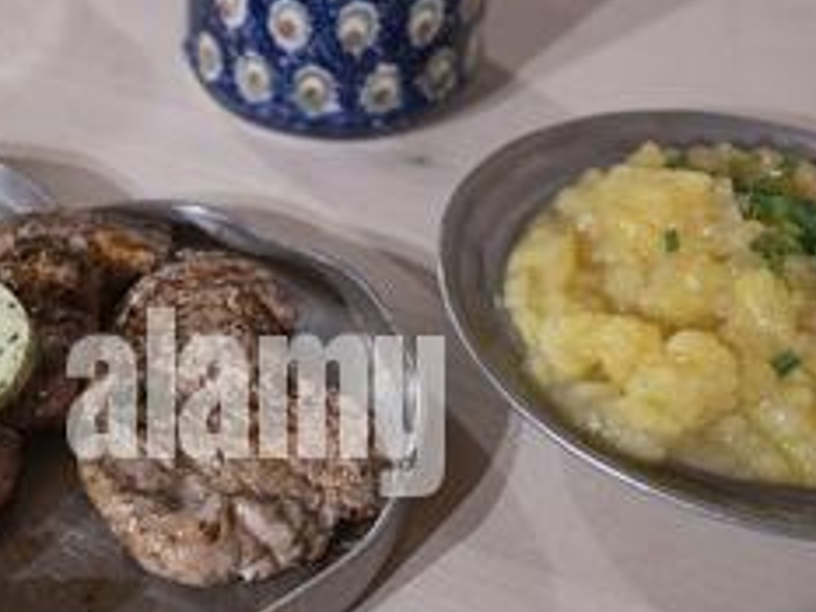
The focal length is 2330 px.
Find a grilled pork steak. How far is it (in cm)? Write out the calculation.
Location: (225, 487)
Edges: (201, 257), (243, 578)
Size in pixels = sqrt((243 - 201)^2 + (578 - 257)^2) = 324 px
Real size: about 9.7 cm
Distance from the camera = focal length * real size / size in pixels = 2330 * 9.7 / 324 = 69.8 cm
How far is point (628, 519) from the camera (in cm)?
73.9
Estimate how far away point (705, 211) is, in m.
0.760
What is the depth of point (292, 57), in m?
0.856
